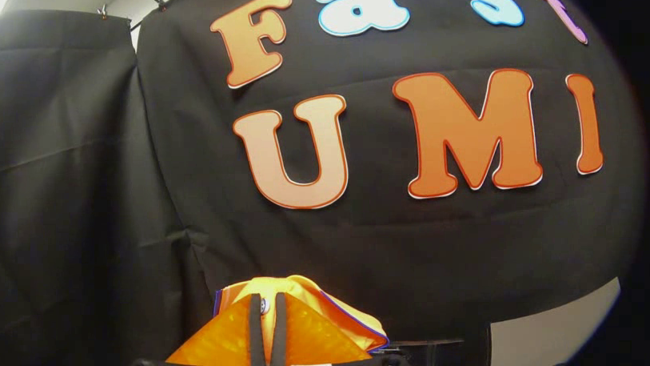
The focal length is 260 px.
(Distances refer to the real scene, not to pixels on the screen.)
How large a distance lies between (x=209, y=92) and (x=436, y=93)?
0.67m

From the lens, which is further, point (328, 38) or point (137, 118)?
point (137, 118)

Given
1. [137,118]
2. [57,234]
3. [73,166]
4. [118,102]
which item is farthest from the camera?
[137,118]

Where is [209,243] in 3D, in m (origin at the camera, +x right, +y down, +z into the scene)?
(-0.393, 0.245, 0.803)

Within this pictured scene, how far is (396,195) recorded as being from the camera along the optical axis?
645mm

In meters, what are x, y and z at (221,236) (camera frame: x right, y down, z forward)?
(-0.351, 0.215, 0.817)

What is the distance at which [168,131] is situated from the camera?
0.74 metres

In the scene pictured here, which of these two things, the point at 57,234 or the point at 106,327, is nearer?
the point at 57,234

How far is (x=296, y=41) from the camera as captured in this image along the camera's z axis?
0.61 m

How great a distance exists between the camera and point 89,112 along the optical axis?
486mm

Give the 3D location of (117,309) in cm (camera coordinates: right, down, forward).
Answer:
(-61.3, 46.8, 50.3)

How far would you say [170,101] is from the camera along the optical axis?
0.73m

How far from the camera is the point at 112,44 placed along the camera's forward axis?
0.54 m

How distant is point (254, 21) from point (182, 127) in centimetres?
47.7

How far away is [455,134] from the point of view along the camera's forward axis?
56.1 cm

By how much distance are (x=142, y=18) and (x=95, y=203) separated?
89.5 centimetres

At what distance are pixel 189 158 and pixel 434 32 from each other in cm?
87.2

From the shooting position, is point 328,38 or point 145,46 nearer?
point 328,38

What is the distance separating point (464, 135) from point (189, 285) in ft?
3.30

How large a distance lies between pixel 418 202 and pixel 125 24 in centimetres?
125.1

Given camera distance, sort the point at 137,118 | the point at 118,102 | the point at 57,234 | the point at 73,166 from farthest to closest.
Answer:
the point at 137,118 → the point at 118,102 → the point at 73,166 → the point at 57,234

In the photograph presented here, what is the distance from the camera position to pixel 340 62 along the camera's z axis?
0.59 meters

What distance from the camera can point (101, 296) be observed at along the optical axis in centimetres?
46.4
